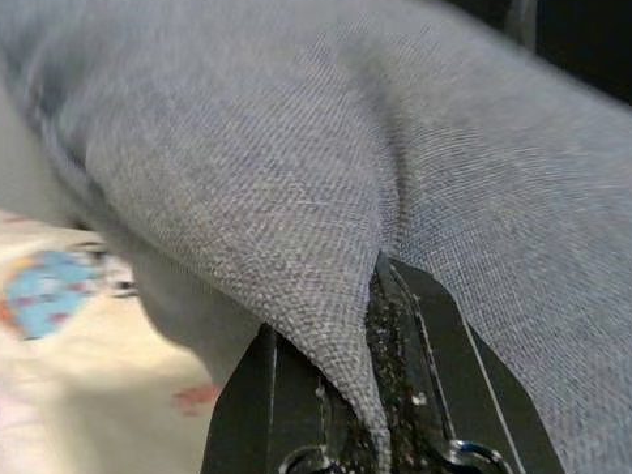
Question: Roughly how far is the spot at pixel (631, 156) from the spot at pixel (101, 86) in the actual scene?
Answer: ~12.3 centimetres

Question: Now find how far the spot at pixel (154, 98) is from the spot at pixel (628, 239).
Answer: 9.9 centimetres

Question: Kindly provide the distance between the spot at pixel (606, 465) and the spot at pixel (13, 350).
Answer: I'd say 55.3 centimetres.

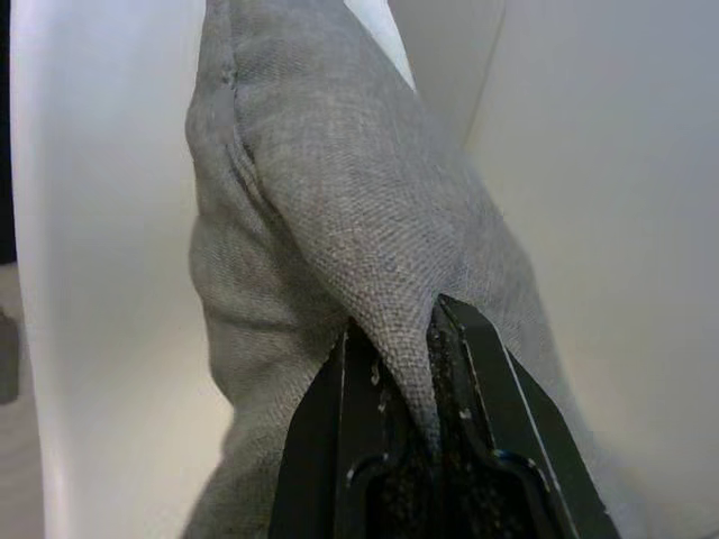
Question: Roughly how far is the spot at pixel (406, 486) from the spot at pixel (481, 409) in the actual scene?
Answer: ~1.5 centimetres

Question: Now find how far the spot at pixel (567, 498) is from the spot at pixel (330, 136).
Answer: 8.6 centimetres

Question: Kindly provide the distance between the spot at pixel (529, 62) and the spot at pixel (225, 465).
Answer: I'd say 33.3 centimetres.

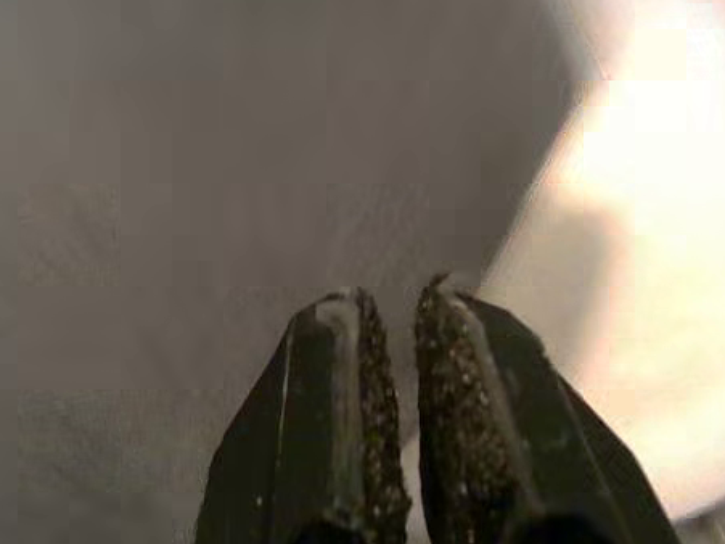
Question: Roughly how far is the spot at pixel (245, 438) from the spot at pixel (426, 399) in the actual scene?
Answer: ~2.8 centimetres

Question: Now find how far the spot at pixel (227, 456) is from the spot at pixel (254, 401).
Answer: 0.7 centimetres

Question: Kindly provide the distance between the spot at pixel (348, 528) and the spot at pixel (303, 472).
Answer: I'd say 0.7 centimetres.

